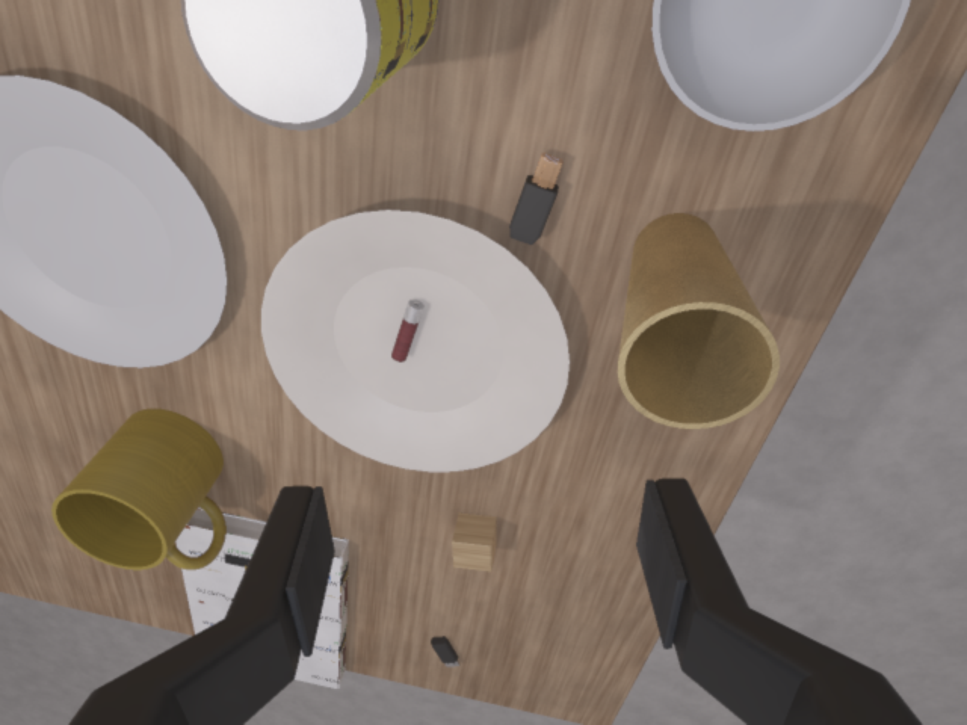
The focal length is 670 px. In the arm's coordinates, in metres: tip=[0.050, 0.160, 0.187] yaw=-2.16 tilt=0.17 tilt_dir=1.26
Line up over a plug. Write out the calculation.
Plug: pixel (535, 201)
Spot straight below the gripper: (561, 122)
Gap right in the image ≈ -0.011 m
Gap up in the image ≈ -0.037 m
Image right, in the arm's axes = (cos(yaw), sin(yaw)) = (cos(-2.16), sin(-2.16)) = (-0.556, -0.831)
Image up, in the arm's axes = (-sin(yaw), cos(yaw)) = (0.831, -0.556)
Move = gap right · image right + gap up · image up = -0.011 · (-0.556, -0.831) + (-0.037) · (0.831, -0.556) = (-0.025, 0.030) m
Goal = tip + move = (0.050, 0.160) + (-0.025, 0.030) = (0.025, 0.190) m
Length of the move = √((-0.025)² + 0.030²) = 0.039 m
Already lined up (within 0.02 m)? 0.039 ≥ 0.02, so no
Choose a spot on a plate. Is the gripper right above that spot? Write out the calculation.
Plate: pixel (457, 357)
Spot straight below the gripper: (561, 122)
Gap right in the image ≈ -0.060 m
Gap up in the image ≈ -0.151 m
Image right, in the arm's axes = (cos(yaw), sin(yaw)) = (cos(-2.16), sin(-2.16)) = (-0.556, -0.831)
Image up, in the arm's axes = (-sin(yaw), cos(yaw)) = (0.831, -0.556)
Move = gap right · image right + gap up · image up = -0.060 · (-0.556, -0.831) + (-0.151) · (0.831, -0.556) = (-0.092, 0.134) m
Goal = tip + move = (0.050, 0.160) + (-0.092, 0.134) = (-0.042, 0.294) m
Length of the move = √((-0.092)² + 0.134²) = 0.163 m
Lined up (within 0.02 m)? 0.163 ≥ 0.02, so no
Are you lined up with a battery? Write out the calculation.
Battery: pixel (407, 330)
Spot straight below the gripper: (561, 122)
Gap right in the image ≈ -0.089 m
Gap up in the image ≈ -0.126 m
Image right, in the arm's axes = (cos(yaw), sin(yaw)) = (cos(-2.16), sin(-2.16)) = (-0.556, -0.831)
Image up, in the arm's axes = (-sin(yaw), cos(yaw)) = (0.831, -0.556)
Move = gap right · image right + gap up · image up = -0.089 · (-0.556, -0.831) + (-0.126) · (0.831, -0.556) = (-0.055, 0.144) m
Goal = tip + move = (0.050, 0.160) + (-0.055, 0.144) = (-0.005, 0.304) m
Length of the move = √((-0.055)² + 0.144²) = 0.154 m
Lined up (within 0.02 m)? 0.154 ≥ 0.02, so no
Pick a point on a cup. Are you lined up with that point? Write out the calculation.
Cup: pixel (691, 346)
Spot straight below the gripper: (561, 122)
Gap right in the image ≈ 0.074 m
Gap up in the image ≈ -0.093 m
Image right, in the arm's axes = (cos(yaw), sin(yaw)) = (cos(-2.16), sin(-2.16)) = (-0.556, -0.831)
Image up, in the arm's axes = (-sin(yaw), cos(yaw)) = (0.831, -0.556)
Move = gap right · image right + gap up · image up = 0.074 · (-0.556, -0.831) + (-0.093) · (0.831, -0.556) = (-0.118, -0.010) m
Goal = tip + move = (0.050, 0.160) + (-0.118, -0.010) = (-0.068, 0.150) m
Length of the move = √((-0.118)² + (-0.010)²) = 0.118 m
Lined up (within 0.02 m)? 0.118 ≥ 0.02, so no
